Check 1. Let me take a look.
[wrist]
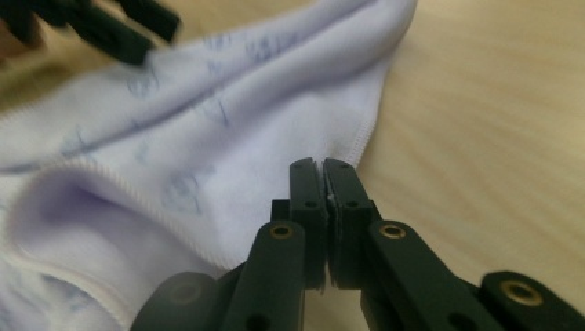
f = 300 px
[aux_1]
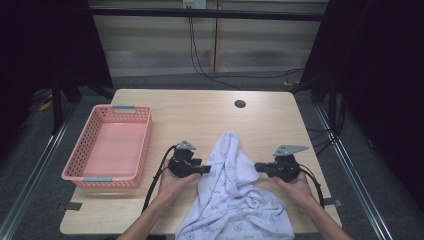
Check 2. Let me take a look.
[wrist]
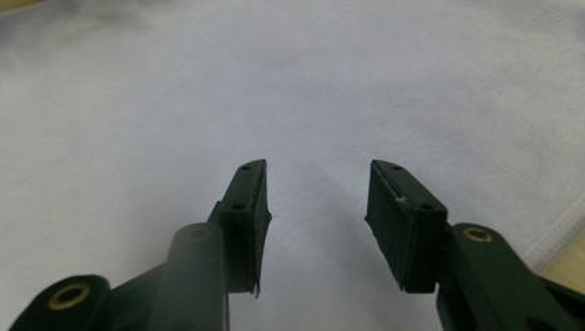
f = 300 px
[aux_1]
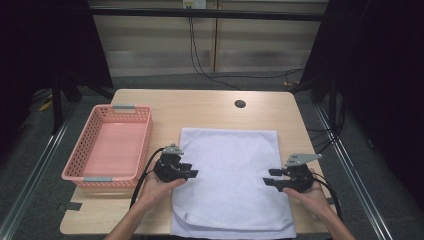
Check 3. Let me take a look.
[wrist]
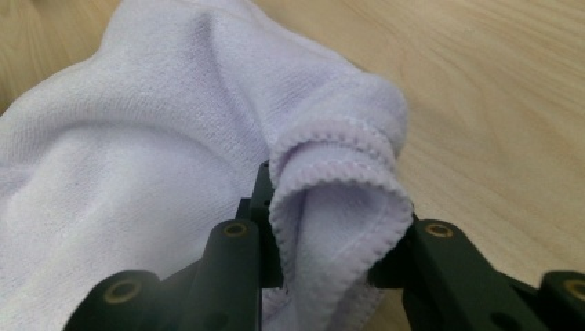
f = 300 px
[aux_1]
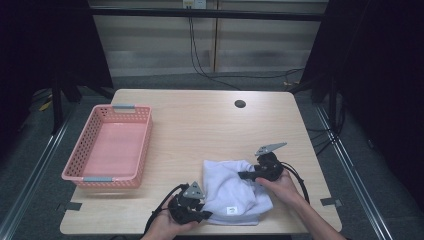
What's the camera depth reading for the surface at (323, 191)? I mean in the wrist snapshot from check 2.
Close to 151 mm.
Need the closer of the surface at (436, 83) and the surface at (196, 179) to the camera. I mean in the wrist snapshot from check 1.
The surface at (196, 179) is the nearer one.
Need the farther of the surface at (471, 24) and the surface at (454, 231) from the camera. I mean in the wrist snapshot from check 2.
The farther one is the surface at (471, 24).
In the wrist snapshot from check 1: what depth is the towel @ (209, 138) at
About 154 mm.
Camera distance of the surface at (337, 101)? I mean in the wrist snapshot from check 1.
Approximately 166 mm.
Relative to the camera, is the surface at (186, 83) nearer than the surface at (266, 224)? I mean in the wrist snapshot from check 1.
no
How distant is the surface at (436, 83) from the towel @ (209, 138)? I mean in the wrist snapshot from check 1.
138 mm
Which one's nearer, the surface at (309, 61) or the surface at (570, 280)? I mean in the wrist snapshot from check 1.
The surface at (570, 280) is nearer the lens.
